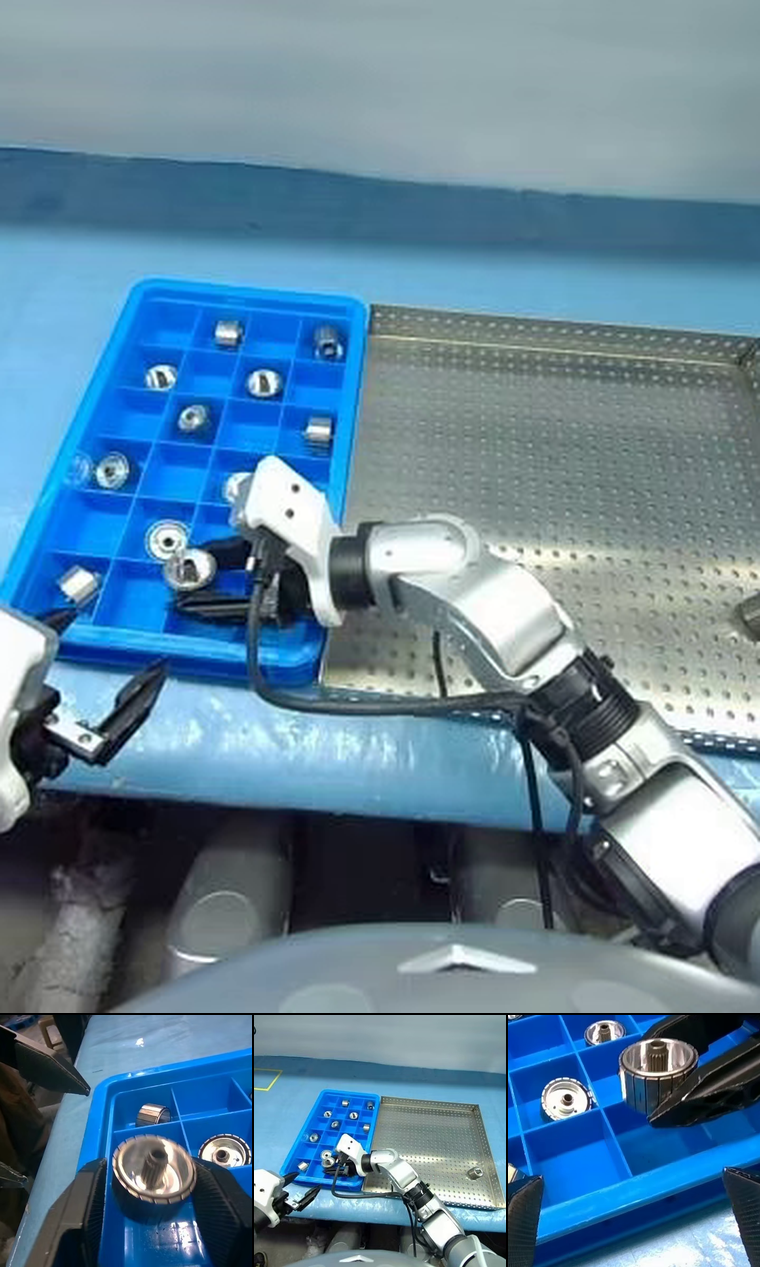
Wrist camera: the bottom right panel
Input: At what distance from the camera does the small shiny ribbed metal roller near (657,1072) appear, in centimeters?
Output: 13.8 centimeters.
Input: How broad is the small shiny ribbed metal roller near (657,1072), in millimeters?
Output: 40 millimeters.
